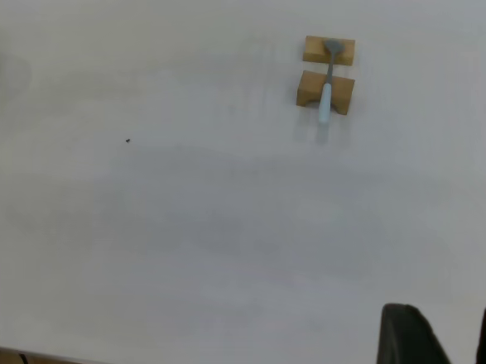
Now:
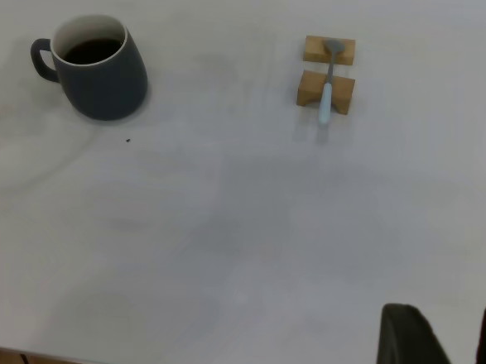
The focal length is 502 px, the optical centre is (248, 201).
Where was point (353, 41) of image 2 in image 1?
[352, 42]
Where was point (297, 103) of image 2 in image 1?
[297, 103]
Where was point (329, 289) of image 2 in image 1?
[328, 288]
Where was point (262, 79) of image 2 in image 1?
[262, 79]
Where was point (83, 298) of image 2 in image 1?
[82, 298]
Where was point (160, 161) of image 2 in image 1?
[159, 161]
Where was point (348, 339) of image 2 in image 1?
[348, 339]
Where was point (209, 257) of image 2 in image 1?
[209, 257]
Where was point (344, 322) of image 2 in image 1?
[344, 321]
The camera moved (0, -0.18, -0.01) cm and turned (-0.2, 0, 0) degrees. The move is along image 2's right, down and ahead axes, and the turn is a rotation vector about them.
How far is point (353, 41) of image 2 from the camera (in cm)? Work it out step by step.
In image 1: (352, 42)
Lens distortion: small
With the camera's turn undone = (352, 42) rotated by (0.2, 0, 0) degrees = (352, 40)
Disparity in x = 352 − 353 = -1 px, too small to triangulate
Estimated depth ≈ 62.5 cm
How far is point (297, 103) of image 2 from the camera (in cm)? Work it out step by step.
In image 1: (297, 103)
Lens distortion: small
With the camera's turn undone = (297, 103) rotated by (0.2, 0, 0) degrees = (297, 101)
Disparity in y = 101 − 103 = -2 px, too small to triangulate
Estimated depth ≈ 58.8 cm
